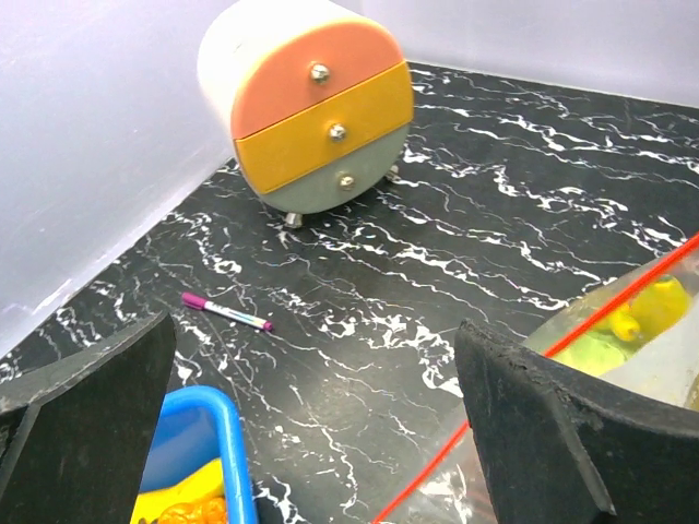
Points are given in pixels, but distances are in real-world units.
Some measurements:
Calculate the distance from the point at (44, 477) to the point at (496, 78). approximately 85.3 centimetres
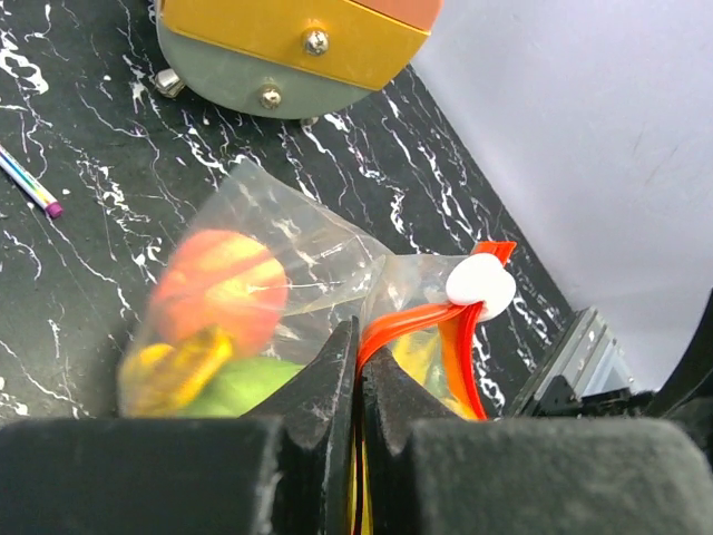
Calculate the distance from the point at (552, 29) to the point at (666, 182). approximately 26.1 centimetres
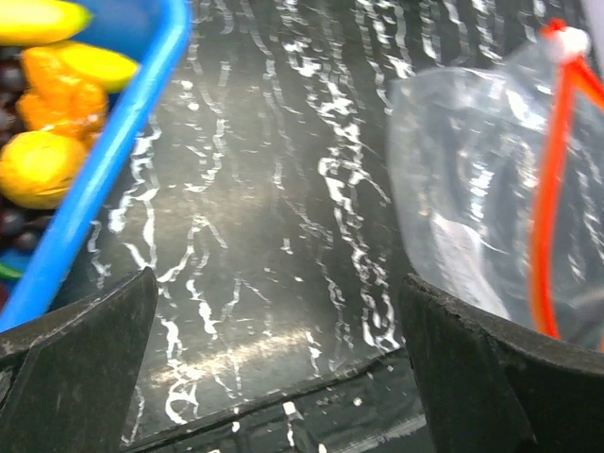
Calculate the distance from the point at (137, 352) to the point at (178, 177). approximately 26.3 centimetres
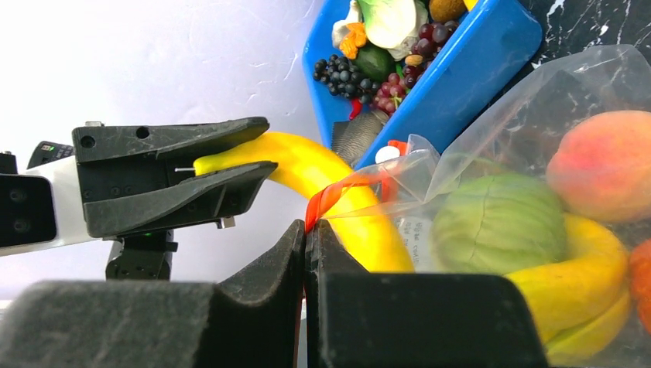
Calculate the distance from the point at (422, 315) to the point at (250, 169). approximately 17.0 centimetres
